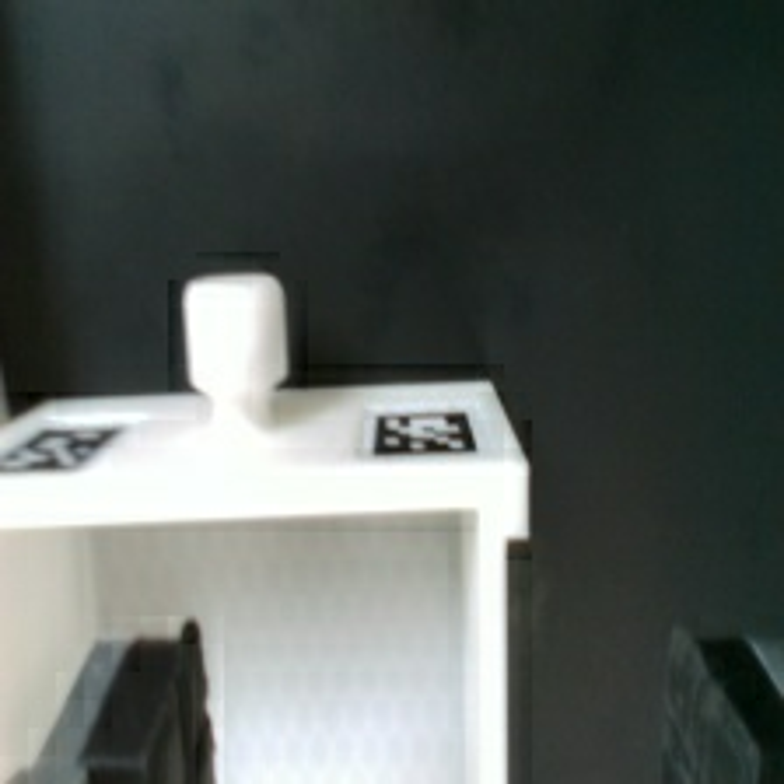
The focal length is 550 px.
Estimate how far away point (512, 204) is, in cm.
13.5
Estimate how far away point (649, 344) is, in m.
0.140
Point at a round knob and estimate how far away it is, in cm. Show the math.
Location: (236, 323)
Edges: (187, 353), (284, 347)
Apparent span = sqrt((284 - 187)**2 + (353 - 347)**2) = 97 px
Physical span ~ 1.9 cm
Distance from the camera = focal length * physical span / apparent span = 550 * 1.9 / 97 = 10.8 cm
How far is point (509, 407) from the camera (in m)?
0.142
